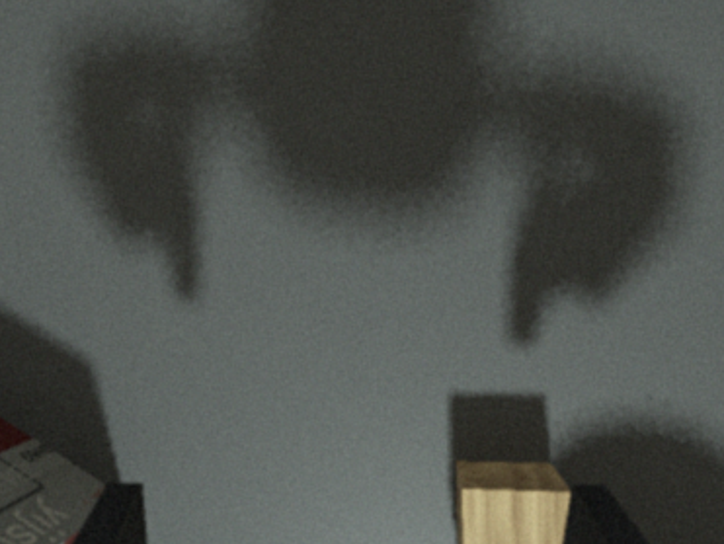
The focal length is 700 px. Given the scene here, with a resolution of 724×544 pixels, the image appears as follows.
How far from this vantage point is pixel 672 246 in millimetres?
212

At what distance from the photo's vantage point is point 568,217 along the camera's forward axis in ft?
0.704

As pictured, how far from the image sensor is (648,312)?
0.213 m

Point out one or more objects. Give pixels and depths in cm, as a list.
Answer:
- block [510,529]: 18.7 cm

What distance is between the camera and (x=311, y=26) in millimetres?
221

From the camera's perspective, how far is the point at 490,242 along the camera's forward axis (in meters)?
0.216

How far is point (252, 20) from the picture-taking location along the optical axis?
0.730 ft

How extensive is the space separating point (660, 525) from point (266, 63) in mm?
187

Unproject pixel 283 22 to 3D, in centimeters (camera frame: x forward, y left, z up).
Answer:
(22.2, 2.5, 7.9)

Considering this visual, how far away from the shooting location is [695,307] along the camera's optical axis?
21.2cm

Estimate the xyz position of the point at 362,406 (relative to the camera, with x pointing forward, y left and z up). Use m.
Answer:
(0.219, 0.000, -0.043)

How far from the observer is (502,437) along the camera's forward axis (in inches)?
8.50
